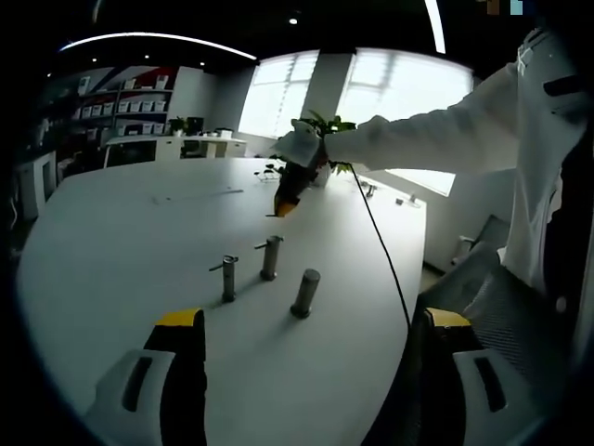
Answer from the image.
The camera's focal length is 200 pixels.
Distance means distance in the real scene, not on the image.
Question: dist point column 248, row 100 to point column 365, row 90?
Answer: 265 centimeters or so.

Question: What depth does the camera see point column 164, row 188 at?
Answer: Roughly 47 centimeters from the viewpoint.

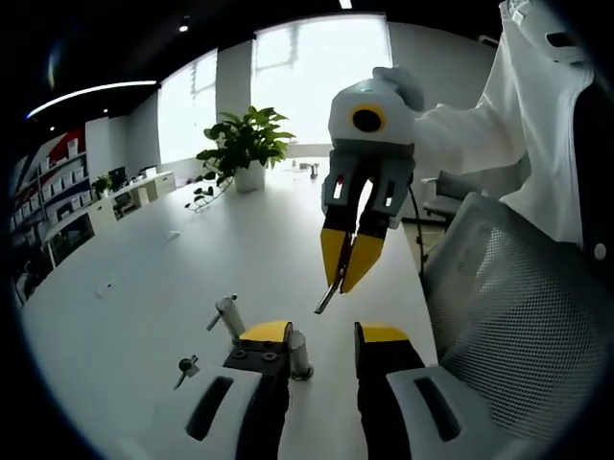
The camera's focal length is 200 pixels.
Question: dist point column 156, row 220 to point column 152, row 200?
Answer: 269 centimeters or so.

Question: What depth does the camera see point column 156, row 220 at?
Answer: Roughly 56 centimeters from the viewpoint.

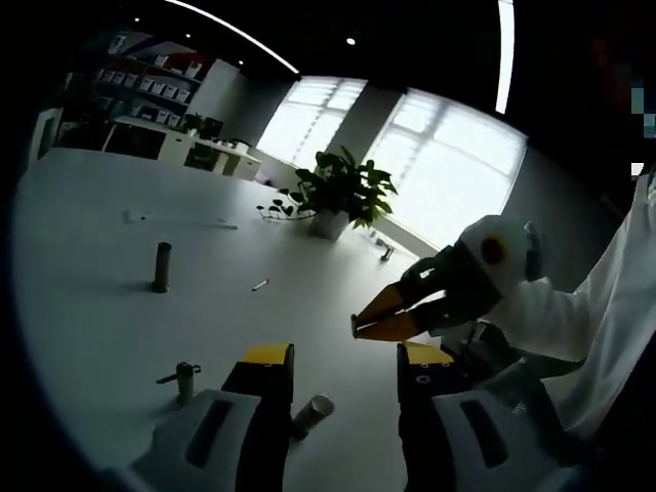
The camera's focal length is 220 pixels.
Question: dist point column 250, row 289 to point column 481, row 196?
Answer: 240 centimeters or so.

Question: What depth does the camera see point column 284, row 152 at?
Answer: Roughly 335 centimeters from the viewpoint.

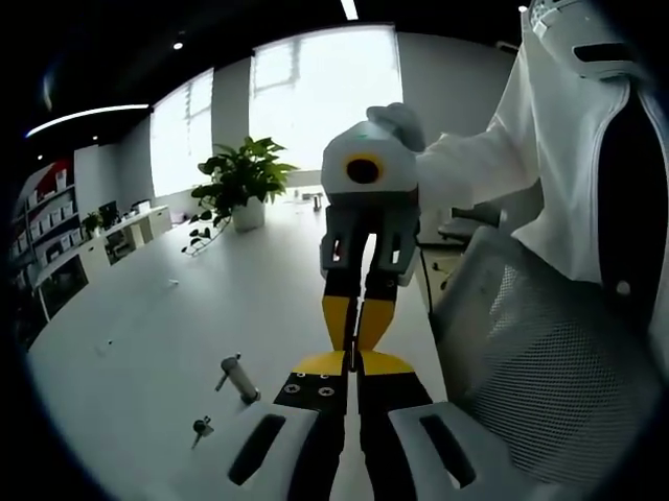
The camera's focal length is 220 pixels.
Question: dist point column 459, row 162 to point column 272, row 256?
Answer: 49 centimeters or so.

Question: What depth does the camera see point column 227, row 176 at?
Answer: Roughly 68 centimeters from the viewpoint.

